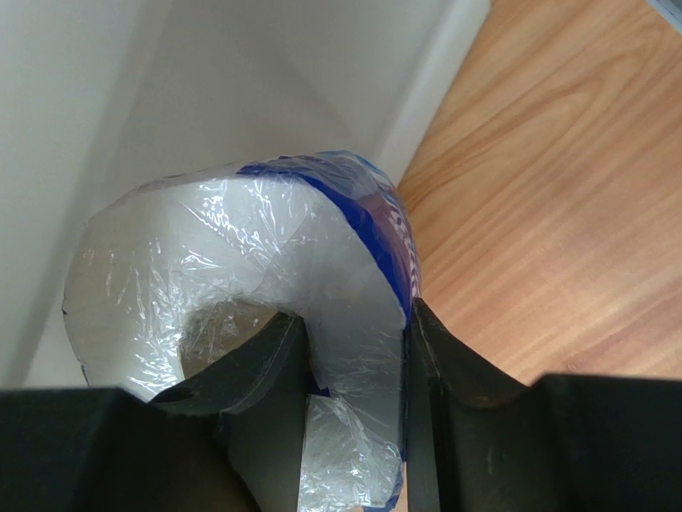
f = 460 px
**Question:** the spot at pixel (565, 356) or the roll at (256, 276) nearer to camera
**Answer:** The roll at (256, 276)

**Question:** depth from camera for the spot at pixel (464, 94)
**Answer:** About 25 centimeters

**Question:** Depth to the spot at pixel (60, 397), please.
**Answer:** About 4 centimeters

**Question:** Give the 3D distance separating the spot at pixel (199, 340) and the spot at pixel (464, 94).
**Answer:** About 20 centimeters

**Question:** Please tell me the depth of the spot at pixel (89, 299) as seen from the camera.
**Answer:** About 13 centimeters

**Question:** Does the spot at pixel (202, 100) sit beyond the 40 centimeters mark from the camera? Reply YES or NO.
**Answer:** NO

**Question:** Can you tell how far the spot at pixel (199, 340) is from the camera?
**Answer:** About 13 centimeters

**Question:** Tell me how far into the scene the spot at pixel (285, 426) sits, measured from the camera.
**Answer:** About 10 centimeters

